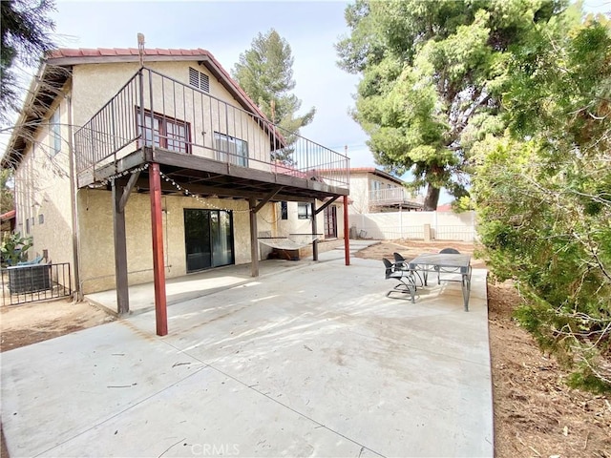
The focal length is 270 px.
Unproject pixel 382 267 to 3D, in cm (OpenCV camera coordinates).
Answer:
(229, 115, 819)

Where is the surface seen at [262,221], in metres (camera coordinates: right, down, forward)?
(-1.58, -0.26, 10.02)

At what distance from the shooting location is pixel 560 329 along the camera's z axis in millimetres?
1989

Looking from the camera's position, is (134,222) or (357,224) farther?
(357,224)

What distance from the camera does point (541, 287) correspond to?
115 inches

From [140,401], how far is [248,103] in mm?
9037

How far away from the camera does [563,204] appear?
245 cm

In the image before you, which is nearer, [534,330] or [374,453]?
[374,453]

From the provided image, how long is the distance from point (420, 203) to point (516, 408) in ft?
76.8

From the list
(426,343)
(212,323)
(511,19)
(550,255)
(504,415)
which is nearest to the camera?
(504,415)

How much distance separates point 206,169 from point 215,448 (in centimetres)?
363

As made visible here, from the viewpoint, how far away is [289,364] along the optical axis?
276cm

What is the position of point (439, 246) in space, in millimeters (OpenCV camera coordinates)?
(6134, 808, 12562)

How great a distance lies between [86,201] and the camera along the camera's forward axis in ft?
18.5

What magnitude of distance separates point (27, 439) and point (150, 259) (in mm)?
5204

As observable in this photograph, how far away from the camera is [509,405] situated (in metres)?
2.22

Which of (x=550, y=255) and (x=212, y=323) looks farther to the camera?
(x=212, y=323)

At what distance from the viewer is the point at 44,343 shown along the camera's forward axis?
3.54 m

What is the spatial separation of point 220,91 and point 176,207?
165 inches

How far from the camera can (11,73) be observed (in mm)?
3305

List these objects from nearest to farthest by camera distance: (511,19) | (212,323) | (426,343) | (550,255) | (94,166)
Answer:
(550,255)
(426,343)
(212,323)
(94,166)
(511,19)

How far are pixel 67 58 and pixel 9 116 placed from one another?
2.45 m

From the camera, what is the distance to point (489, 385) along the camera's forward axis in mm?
2357
